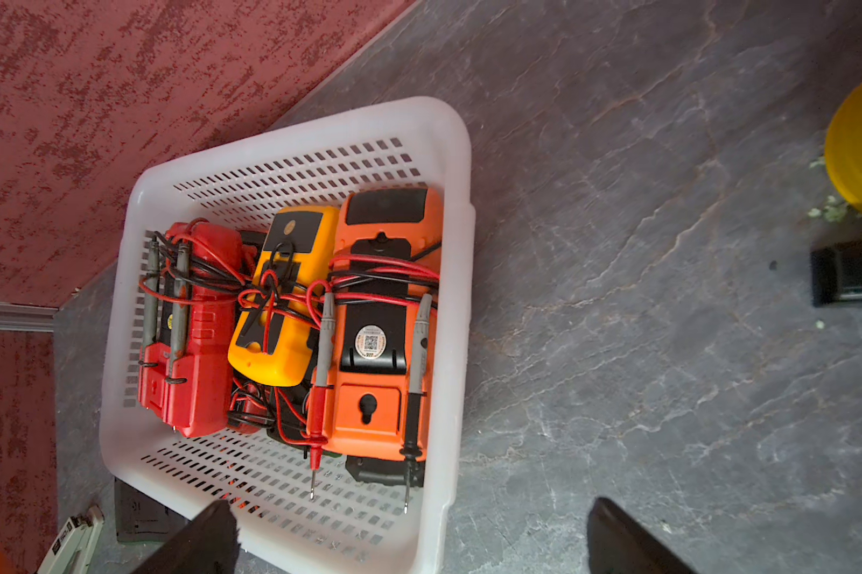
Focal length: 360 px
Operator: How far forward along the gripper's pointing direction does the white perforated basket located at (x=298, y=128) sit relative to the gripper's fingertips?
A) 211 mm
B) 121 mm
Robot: A
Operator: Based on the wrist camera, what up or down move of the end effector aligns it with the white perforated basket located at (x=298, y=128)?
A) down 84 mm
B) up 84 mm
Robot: B
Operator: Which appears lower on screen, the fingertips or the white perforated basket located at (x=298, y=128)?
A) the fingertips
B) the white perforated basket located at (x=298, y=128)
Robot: A
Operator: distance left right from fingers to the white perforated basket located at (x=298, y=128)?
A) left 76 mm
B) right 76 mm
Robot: A
